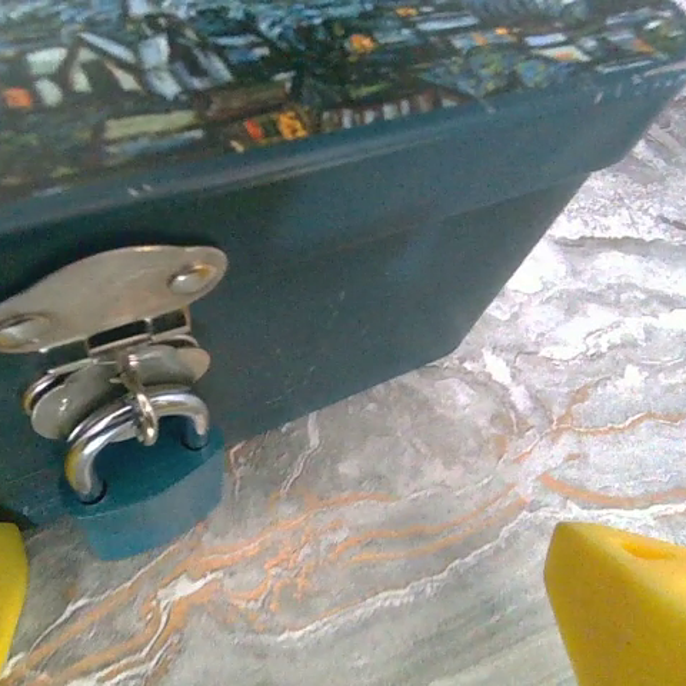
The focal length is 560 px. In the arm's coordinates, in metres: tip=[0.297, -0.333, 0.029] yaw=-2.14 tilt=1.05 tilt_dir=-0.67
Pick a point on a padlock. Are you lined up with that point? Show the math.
Padlock: pixel (147, 498)
Spot straight below the gripper: (275, 569)
Gap right in the image ≈ -0.022 m
Gap up in the image ≈ 0.003 m
Image right, in the arm's axes = (cos(yaw), sin(yaw)) = (cos(-2.14), sin(-2.14)) = (-0.539, -0.842)
Image up, in the arm's axes = (-sin(yaw), cos(yaw)) = (0.842, -0.539)
Move = gap right × image right + gap up × image up = -0.022 × (-0.539, -0.842) + 0.003 × (0.842, -0.539) = (0.014, 0.017) m
New position = tip + move = (0.297, -0.333) + (0.014, 0.017) = (0.311, -0.316) m
Distance to move = √(0.014² + 0.017²) = 0.022 m
Lined up (within 0.02 m)? 0.022 ≥ 0.02, so no
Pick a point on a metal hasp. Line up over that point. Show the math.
Metal hasp: pixel (107, 305)
Spot straight below the gripper: (275, 569)
Gap right in the image ≈ -0.027 m
Gap up in the image ≈ 0.010 m
Image right, in the arm's axes = (cos(yaw), sin(yaw)) = (cos(-2.14), sin(-2.14)) = (-0.539, -0.842)
Image up, in the arm's axes = (-sin(yaw), cos(yaw)) = (0.842, -0.539)
Move = gap right × image right + gap up × image up = -0.027 × (-0.539, -0.842) + 0.010 × (0.842, -0.539) = (0.023, 0.017) m
New position = tip + move = (0.297, -0.333) + (0.023, 0.017) = (0.320, -0.316) m
Distance to move = √(0.023² + 0.017²) = 0.029 m
Lined up before moving (within 0.02 m)? 0.029 ≥ 0.02, so no
